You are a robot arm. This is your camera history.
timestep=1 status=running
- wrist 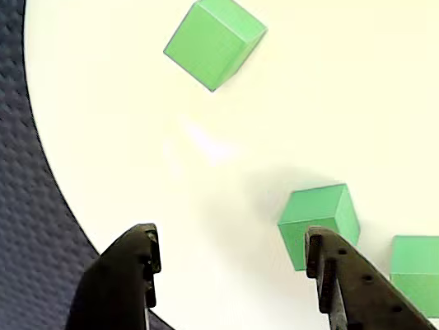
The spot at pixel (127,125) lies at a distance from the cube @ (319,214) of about 9.0 centimeters.
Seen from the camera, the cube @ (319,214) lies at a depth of 15.4 centimeters.
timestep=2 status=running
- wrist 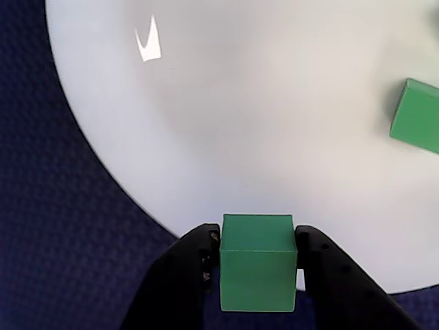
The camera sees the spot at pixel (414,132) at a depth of 14.1 centimeters.
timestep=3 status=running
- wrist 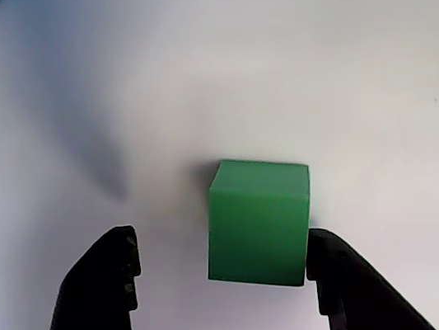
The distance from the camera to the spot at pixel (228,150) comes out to 11.5 centimeters.
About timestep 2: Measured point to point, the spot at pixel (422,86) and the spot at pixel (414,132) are 2.1 centimeters apart.
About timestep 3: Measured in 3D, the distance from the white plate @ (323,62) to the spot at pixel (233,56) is 2.2 centimeters.
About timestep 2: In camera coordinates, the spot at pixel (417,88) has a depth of 13.7 centimeters.
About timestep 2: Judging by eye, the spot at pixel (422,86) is 14.2 centimeters from the camera.
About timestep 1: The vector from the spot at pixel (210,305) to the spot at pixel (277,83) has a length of 11.0 centimeters.
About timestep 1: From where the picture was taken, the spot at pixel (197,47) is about 13.5 centimeters away.
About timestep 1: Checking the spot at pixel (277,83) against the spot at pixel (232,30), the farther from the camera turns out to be the spot at pixel (277,83).
